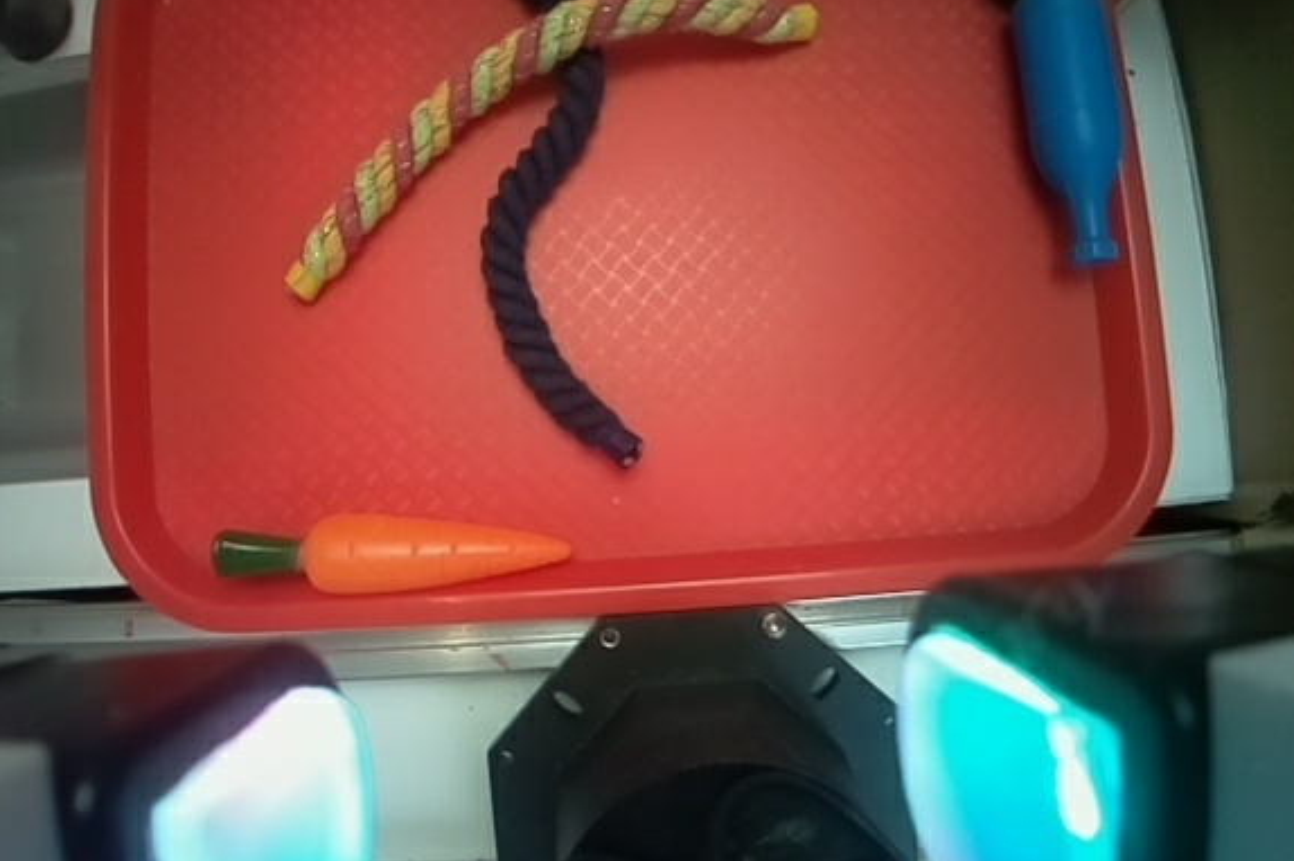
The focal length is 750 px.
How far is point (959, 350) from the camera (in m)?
0.296
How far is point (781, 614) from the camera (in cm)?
27.6
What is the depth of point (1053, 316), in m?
0.297
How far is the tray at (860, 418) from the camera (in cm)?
29.6
